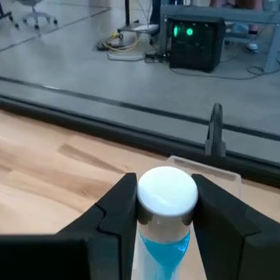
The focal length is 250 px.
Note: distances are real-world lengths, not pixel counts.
A straight line from the point at (15, 87) to the point at (229, 254) would be 276.2 centimetres long.
The white cap @ (165, 210) is at a depth of 8.6 centimetres.
Of the two, the point at (219, 126) and the point at (199, 200), the one nearest the camera is the point at (199, 200).
Taking the point at (15, 87) as the reference, the point at (69, 33) is farther away by 144.5 centimetres.
As the crow flies, the white cap @ (165, 210) to the point at (219, 126) is 23.0 centimetres.
The estimated depth of the point at (68, 85) from the camera is 247.3 centimetres.
The point at (176, 173) sits 9.8 centimetres from the camera.
The depth at the point at (229, 254) is 6.7 centimetres.
